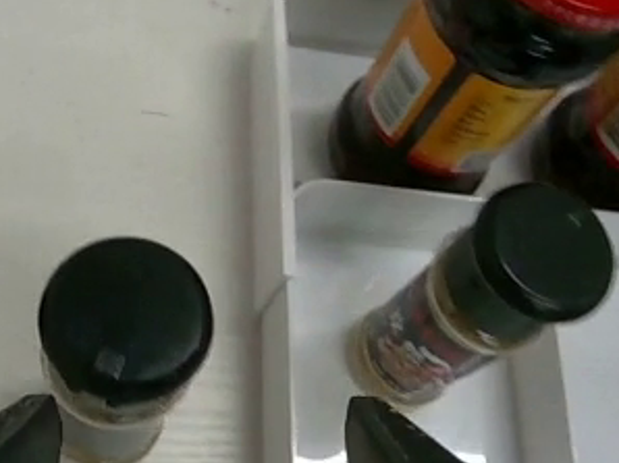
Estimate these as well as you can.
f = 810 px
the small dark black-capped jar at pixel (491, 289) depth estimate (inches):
8.5
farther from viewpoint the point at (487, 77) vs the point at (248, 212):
point at (248, 212)
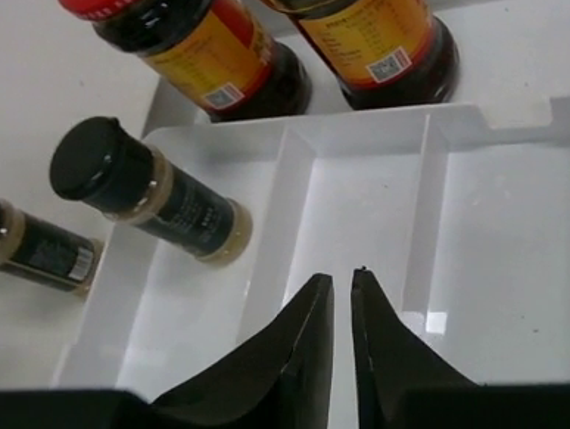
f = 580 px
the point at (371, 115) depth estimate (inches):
11.1
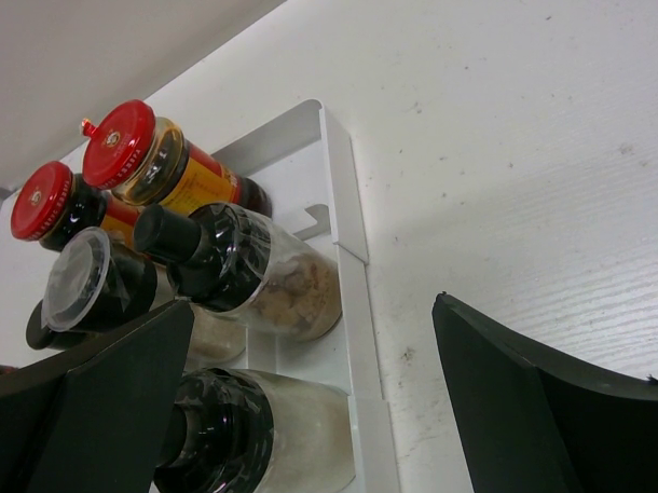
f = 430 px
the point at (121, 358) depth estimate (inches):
3.8
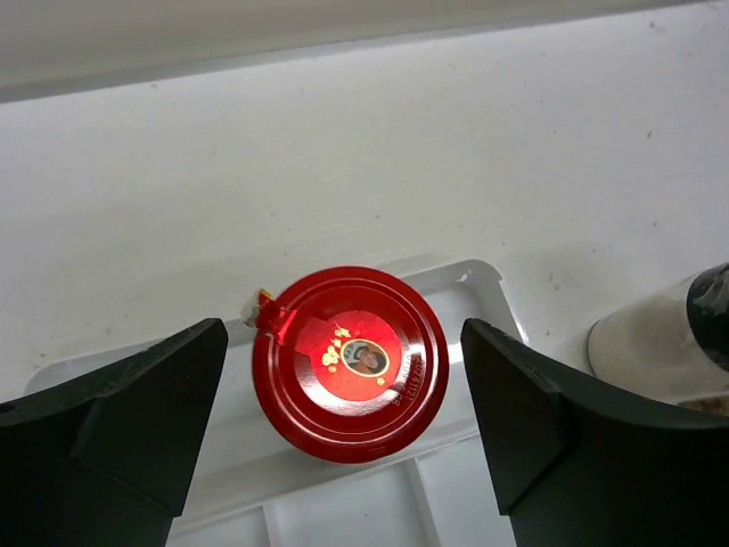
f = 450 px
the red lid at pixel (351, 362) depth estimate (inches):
5.7
